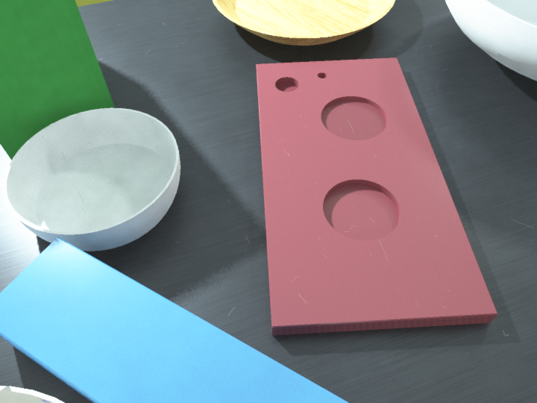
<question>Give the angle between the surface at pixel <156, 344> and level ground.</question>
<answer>Approximately 0°.</answer>
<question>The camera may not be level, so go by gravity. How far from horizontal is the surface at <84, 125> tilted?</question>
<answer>Approximately 82°.</answer>
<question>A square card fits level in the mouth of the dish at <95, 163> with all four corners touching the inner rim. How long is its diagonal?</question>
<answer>Approximately 99 mm.</answer>
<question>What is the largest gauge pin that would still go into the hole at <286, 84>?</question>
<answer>Approximately 18 mm.</answer>
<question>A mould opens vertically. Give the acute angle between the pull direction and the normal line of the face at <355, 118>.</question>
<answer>Approximately 0°.</answer>
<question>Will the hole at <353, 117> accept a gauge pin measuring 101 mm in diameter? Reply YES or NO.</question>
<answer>NO.</answer>
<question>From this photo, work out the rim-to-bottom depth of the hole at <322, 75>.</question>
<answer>Approximately 3 mm.</answer>
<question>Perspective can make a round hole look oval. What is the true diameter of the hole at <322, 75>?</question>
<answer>Approximately 7 mm.</answer>
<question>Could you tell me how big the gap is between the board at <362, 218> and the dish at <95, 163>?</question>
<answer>Approximately 52 mm.</answer>
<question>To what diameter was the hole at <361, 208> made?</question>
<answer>Approximately 46 mm.</answer>
